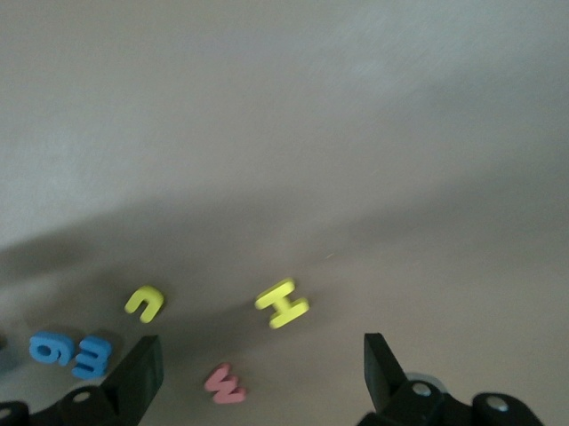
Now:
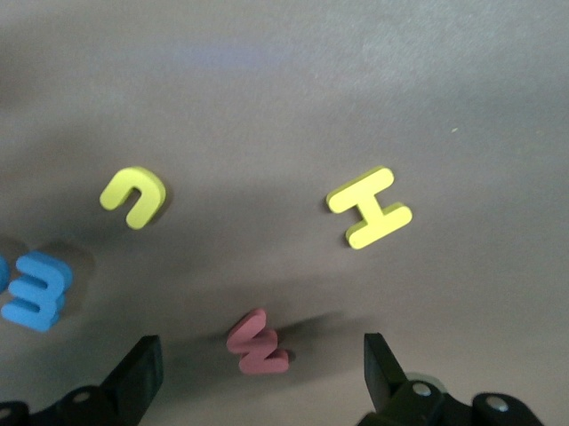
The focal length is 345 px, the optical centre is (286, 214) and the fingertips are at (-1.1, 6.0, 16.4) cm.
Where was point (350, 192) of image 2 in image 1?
[268, 296]
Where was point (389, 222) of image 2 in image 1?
[292, 313]
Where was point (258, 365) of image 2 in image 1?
[225, 398]
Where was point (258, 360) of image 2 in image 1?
[225, 394]
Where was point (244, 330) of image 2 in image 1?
[215, 376]
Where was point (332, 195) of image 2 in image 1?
[257, 299]
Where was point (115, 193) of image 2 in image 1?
[133, 304]
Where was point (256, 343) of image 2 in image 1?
[223, 384]
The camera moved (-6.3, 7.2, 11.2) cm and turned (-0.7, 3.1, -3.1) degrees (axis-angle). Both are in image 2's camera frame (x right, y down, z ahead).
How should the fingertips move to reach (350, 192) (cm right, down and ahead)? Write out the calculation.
In image 1: (268, 296)
Lens distortion: small
With the camera's turn undone = (268, 296) rotated by (0.7, -3.1, 3.1) degrees = (245, 290)
Shift in x = 245 - 350 = -105 px
Pixels from centre = 245 - 286 = -41 px
Depth = (focal length · move right - pixels from centre · move ahead) / shift = (345 · (-6.3) - (-41) · 11.2) / (-105) = (-2173.5 - (-459.2)) / (-105) = -1714.3 / (-105) = 16.3 cm
Right of the camera = (x - centre x) · depth / focal length = (350 - 286) · 16.3 / 345 = 3.0 cm
Down from the camera = (y - centre y) · depth / focal length = (192 - 214) · 16.3 / 345 = -1.0 cm
From the fingertips = (right, down, depth) - fingertips = (3.0, -1.0, 16.3) - (-1.1, 6.0, 16.4) = (4.1, -7.0, -0.1) cm
Would closing now pinch that exact spot? no
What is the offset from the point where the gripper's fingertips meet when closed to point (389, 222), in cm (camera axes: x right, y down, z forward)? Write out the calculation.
In image 1: (292, 313)
Lens distortion: small
With the camera's turn undone = (292, 313) rotated by (0.7, -3.1, 3.1) degrees = (268, 308)
Shift in x = 268 - 389 = -121 px
Pixels from centre = 268 - 286 = -18 px
Depth = (focal length · move right - pixels from centre · move ahead) / shift = (345 · (-6.3) - (-18) · 11.2) / (-121) = (-2173.5 - (-201.6)) / (-121) = -1971.9 / (-121) = 16.3 cm
Right of the camera = (x - centre x) · depth / focal length = (389 - 286) · 16.3 / 345 = 4.9 cm
Down from the camera = (y - centre y) · depth / focal length = (222 - 214) · 16.3 / 345 = 0.4 cm
From the fingertips = (right, down, depth) - fingertips = (4.9, 0.4, 16.3) - (-1.1, 6.0, 16.4) = (6.0, -5.6, -0.1) cm
Would closing now pinch that exact spot? no
